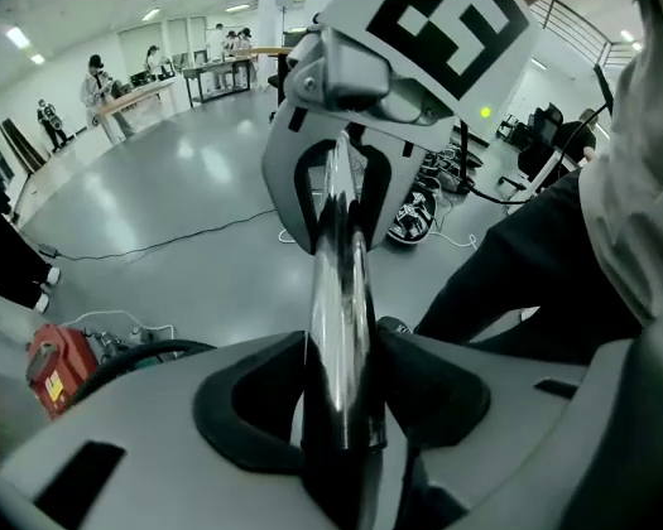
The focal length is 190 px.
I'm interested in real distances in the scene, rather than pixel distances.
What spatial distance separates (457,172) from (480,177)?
0.638 m

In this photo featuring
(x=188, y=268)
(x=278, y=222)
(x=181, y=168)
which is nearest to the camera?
(x=188, y=268)

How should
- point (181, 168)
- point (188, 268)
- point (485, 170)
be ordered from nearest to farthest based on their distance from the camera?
point (188, 268) < point (181, 168) < point (485, 170)

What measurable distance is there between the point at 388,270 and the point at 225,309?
74.5 cm

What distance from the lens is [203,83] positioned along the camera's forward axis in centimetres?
191.6

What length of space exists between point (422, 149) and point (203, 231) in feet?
3.567

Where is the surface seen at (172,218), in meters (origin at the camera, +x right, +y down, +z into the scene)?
(-0.933, -0.242, 0.915)

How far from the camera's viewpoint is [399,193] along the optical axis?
0.130 meters

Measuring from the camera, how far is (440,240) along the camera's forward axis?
105.2cm

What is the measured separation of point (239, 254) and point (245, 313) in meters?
0.291

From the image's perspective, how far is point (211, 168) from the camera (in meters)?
1.172

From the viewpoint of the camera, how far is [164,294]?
2.340 feet

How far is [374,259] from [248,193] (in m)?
0.843

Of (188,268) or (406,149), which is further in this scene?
(188,268)

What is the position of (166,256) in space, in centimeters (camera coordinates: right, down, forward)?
(-83.5, -1.8, 80.1)

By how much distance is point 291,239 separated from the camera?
93.8 centimetres

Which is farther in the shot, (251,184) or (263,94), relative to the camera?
(263,94)

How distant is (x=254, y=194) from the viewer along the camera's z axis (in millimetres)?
1068

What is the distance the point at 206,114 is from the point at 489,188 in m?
3.498

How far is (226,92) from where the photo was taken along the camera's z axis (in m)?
2.142

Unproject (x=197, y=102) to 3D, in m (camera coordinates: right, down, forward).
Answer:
(-2.146, -2.445, 1.990)

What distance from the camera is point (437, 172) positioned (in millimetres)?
1275

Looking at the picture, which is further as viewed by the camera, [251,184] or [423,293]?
[251,184]
